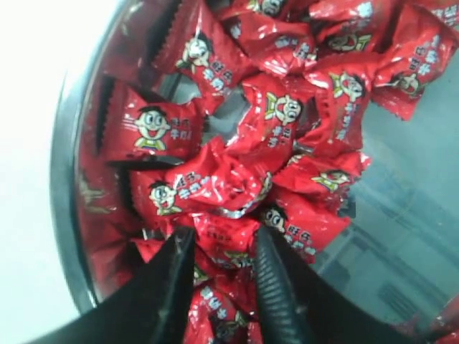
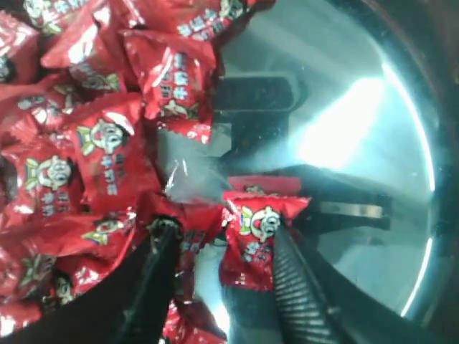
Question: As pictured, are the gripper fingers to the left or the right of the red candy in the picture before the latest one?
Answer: Left

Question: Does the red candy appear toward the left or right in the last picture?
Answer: Left

